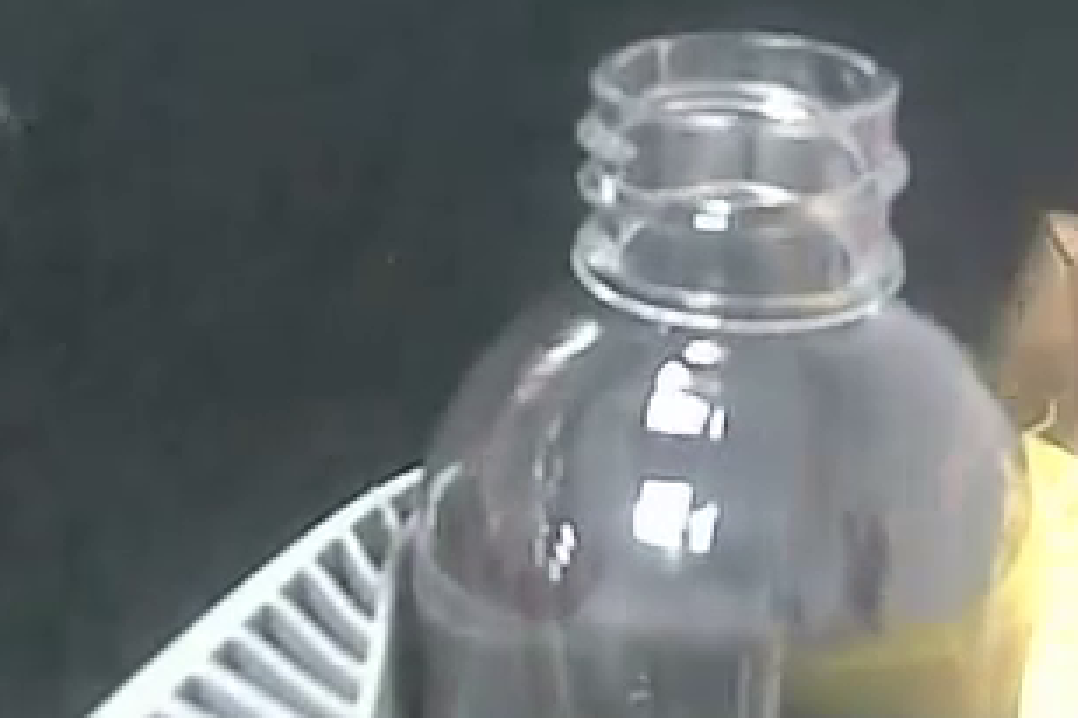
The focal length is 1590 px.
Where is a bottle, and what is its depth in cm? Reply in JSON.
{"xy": [726, 530], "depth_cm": 9.6}
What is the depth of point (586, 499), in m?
0.10
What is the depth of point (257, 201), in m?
0.30
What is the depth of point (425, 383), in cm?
28.0
